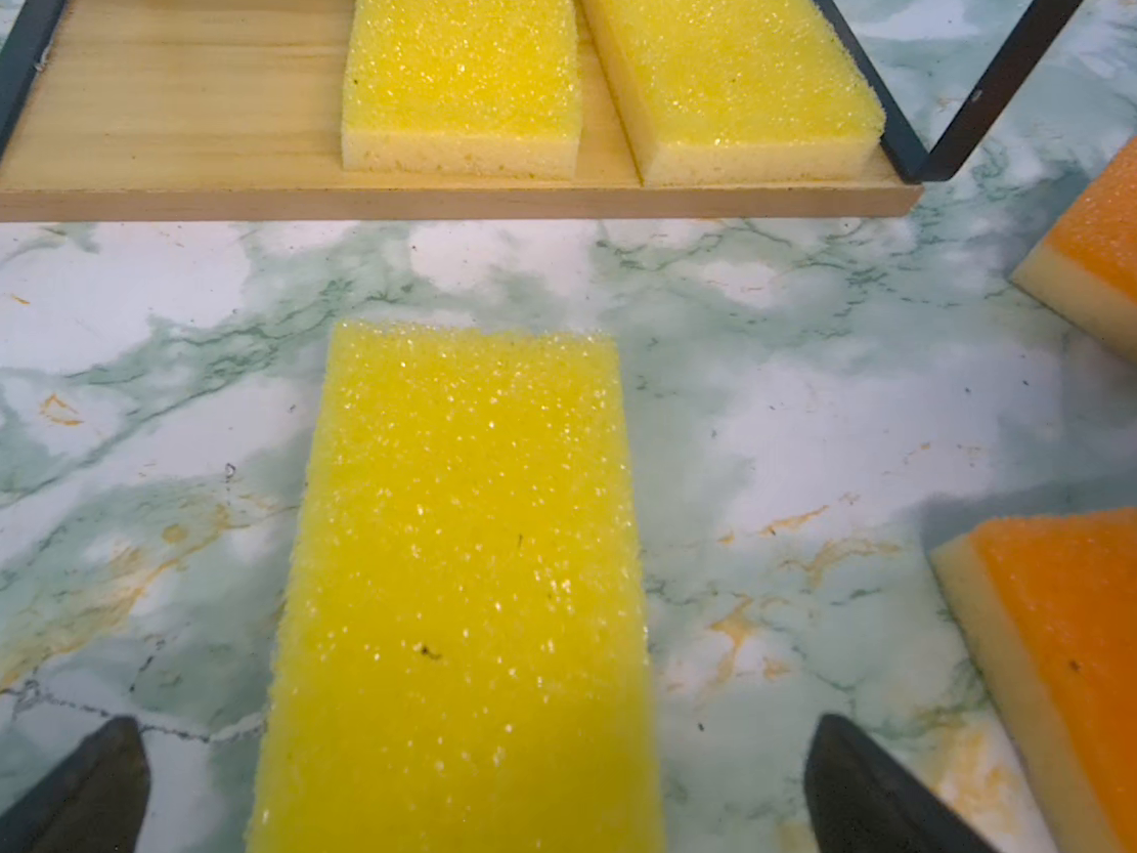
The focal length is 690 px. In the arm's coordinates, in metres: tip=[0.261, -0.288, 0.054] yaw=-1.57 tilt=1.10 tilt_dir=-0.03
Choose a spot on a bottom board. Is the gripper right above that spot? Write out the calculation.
Bottom board: pixel (192, 53)
Where the gripper would land: (459, 779)
Offset right in the picture ≈ -0.090 m
Offset up in the picture ≈ 0.201 m
Picture right, in the arm's axes = (cos(yaw), sin(yaw)) = (cos(-1.57), sin(-1.57)) = (0.001, -1.000)
Picture up, in the arm's axes = (-sin(yaw), cos(yaw)) = (1.000, 0.001)
Move = offset right × picture right + offset up × picture up = -0.090 × (0.001, -1.000) + 0.201 × (1.000, 0.001) = (0.201, 0.090) m
Target = tip + move = (0.261, -0.288) + (0.201, 0.090) = (0.462, -0.198) m
Length of the move = √(0.201² + 0.090²) = 0.220 m
Lined up (within 0.02 m)? 0.220 ≥ 0.02, so no
